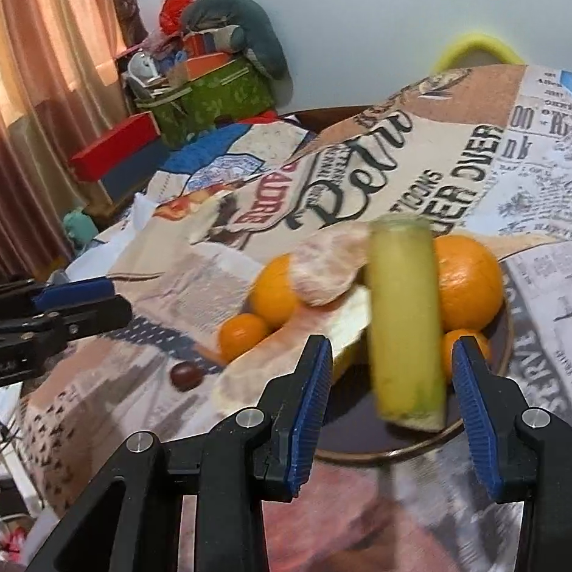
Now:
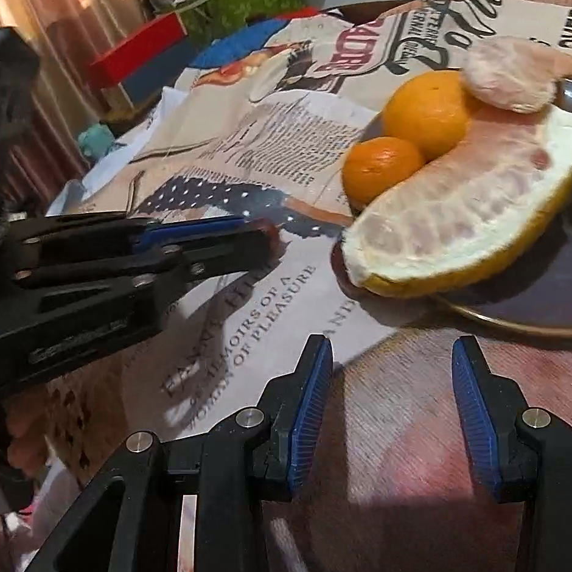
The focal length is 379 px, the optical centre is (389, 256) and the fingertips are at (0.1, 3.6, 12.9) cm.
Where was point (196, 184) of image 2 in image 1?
[142, 322]
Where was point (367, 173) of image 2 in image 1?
[229, 343]
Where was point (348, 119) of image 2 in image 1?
[248, 276]
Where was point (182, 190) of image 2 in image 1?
[133, 325]
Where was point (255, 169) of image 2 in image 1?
[179, 317]
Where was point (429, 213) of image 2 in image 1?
[254, 377]
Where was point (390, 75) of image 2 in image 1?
[287, 231]
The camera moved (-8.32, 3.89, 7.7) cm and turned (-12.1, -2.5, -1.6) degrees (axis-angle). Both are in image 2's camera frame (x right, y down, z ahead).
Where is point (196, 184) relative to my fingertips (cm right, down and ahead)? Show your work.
Match in image 1: (142, 322)
Lens distortion: too large to triangulate
Estimated depth ≈ 21.8 cm
Right of the camera ≈ -12.4 cm
Down from the camera ≈ -4.7 cm
From the fingertips = (right, down, depth) - fingertips = (-12.4, -4.7, 21.8) - (0.1, 3.6, 12.9) = (-12.5, -8.3, 8.9) cm
Would closing now pinch that exact spot? no
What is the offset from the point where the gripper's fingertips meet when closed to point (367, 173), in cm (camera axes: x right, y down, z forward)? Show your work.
Match in image 1: (229, 343)
Lens distortion: too large to triangulate
Estimated depth ≈ 15.4 cm
Right of the camera = (x - centre x) · depth / focal length = (367 - 389) · 15.4 / 379 = -0.9 cm
Down from the camera = (y - centre y) · depth / focal length = (173 - 256) · 15.4 / 379 = -3.4 cm
From the fingertips = (right, down, depth) - fingertips = (-0.9, -3.4, 15.4) - (0.1, 3.6, 12.9) = (-1.0, -7.0, 2.5) cm
Would closing now pinch that exact spot? no
